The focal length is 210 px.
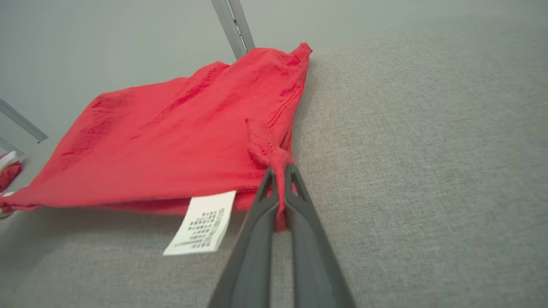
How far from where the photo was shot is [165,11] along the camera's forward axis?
58.0cm

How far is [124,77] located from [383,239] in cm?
89.3

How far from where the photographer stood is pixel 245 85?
0.24 meters

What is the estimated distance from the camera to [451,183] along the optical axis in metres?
0.14

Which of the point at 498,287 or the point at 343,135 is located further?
the point at 343,135

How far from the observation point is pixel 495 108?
0.554ft

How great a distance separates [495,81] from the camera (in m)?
0.19

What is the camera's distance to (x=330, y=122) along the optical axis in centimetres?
20.9

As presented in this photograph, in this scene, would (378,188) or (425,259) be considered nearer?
(425,259)

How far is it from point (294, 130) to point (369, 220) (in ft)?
0.36

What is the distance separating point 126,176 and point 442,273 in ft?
0.80

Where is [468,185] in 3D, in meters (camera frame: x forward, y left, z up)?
(0.135, -0.128, -0.021)

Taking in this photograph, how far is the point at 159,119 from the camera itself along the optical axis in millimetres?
245

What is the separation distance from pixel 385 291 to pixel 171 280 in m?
0.14

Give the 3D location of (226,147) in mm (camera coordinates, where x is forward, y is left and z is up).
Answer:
(188, 42, 6)

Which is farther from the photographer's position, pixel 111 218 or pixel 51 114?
pixel 51 114

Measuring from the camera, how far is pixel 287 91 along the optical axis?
22.9cm

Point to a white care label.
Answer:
(201,222)
